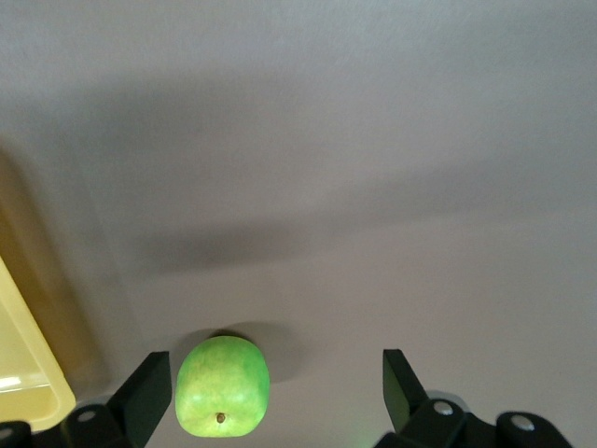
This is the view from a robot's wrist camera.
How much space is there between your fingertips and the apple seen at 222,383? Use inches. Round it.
Distance is 5in.

